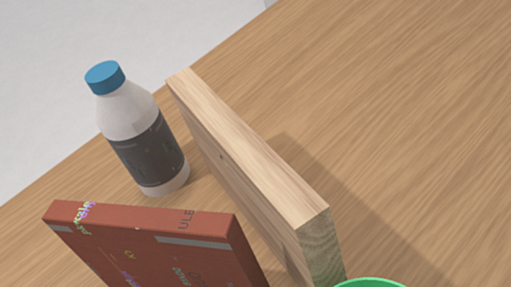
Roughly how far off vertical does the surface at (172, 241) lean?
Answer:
0 degrees
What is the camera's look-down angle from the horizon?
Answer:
43 degrees
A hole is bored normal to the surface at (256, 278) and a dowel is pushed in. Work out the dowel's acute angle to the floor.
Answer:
0 degrees
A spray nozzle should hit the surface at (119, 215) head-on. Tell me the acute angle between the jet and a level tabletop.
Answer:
90 degrees
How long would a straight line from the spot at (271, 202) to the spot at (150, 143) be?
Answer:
181 mm
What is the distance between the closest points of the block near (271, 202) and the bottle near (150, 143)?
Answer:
21 mm
